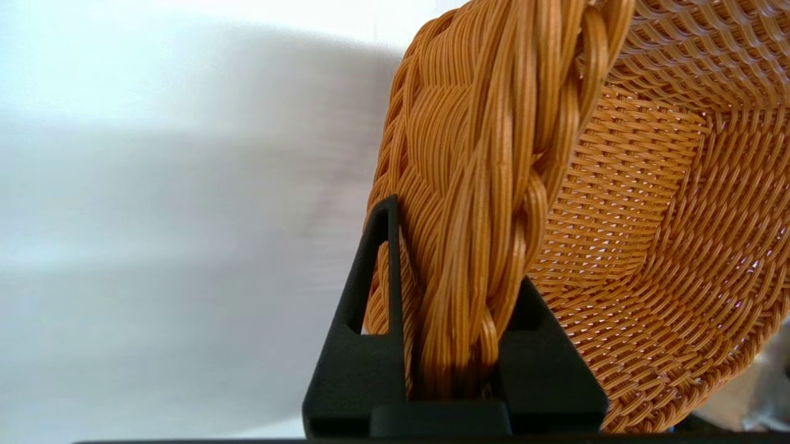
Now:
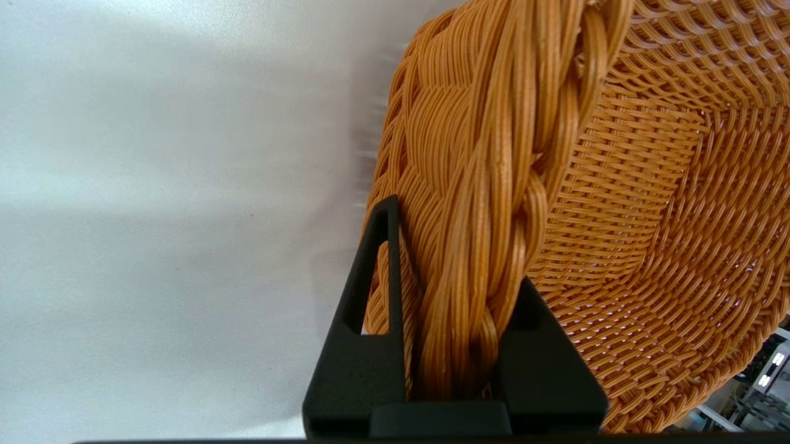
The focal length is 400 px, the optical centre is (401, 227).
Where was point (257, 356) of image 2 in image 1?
[234, 389]
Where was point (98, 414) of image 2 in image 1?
out of view
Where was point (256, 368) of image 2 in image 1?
[236, 400]
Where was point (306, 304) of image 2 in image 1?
[272, 340]
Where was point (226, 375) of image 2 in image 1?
[209, 409]
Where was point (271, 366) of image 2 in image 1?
[249, 397]
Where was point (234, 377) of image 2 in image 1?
[217, 410]
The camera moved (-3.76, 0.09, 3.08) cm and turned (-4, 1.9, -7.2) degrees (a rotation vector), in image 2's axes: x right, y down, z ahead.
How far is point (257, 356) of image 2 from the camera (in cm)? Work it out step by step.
In image 1: (234, 389)
Lens distortion: small
Without the rotation = (234, 389) rotated by (4, -1.9, 7.2) degrees = (205, 337)
Disparity in x = 205 - 257 = -52 px
Pixels from centre = 205 - 401 = -196 px
Depth = (focal length * move right - pixels from centre * move ahead) / disparity = (400 * (-3.76) - (-196) * 3.08) / (-52) = (-1504 - (-603.68)) / (-52) = -900.32 / (-52) = 17.3 cm
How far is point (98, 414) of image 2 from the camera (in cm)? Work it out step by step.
In image 1: out of view, so can't triangulate
Depth ~ 14.6 cm
